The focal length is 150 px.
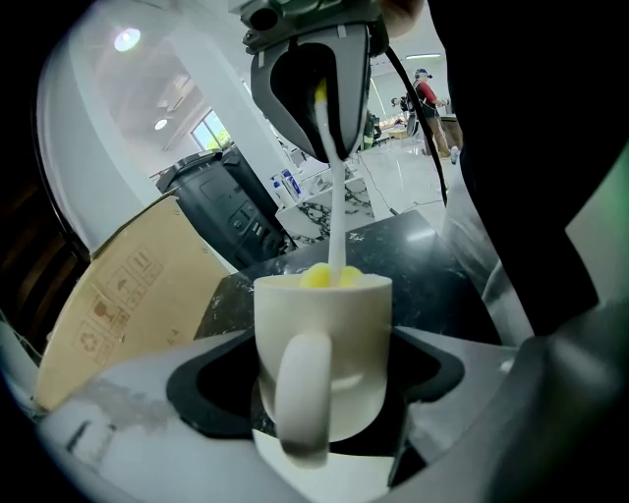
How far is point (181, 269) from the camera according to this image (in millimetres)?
269

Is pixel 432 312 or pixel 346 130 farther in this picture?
pixel 432 312

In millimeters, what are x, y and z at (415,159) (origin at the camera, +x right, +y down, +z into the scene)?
(1621, -1605, 1970)

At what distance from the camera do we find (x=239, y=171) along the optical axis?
3.479ft

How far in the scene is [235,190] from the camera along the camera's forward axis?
89.8 cm

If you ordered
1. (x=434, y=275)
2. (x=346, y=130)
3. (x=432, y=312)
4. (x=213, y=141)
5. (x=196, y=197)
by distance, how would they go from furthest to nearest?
(x=213, y=141) → (x=196, y=197) → (x=434, y=275) → (x=432, y=312) → (x=346, y=130)

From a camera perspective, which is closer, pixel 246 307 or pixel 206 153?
pixel 246 307

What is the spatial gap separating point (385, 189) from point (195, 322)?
2081 mm

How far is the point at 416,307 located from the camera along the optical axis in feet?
0.408

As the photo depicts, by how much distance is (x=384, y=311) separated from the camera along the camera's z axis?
0.199ft

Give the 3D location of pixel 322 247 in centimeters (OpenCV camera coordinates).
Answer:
(0.8, -1.5, 26.2)

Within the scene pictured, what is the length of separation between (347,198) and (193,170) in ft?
2.757

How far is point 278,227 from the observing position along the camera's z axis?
48.96 inches

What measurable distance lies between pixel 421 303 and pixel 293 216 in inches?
26.47

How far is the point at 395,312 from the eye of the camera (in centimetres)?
13.2

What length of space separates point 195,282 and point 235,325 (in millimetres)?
181

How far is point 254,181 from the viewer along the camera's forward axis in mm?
1113
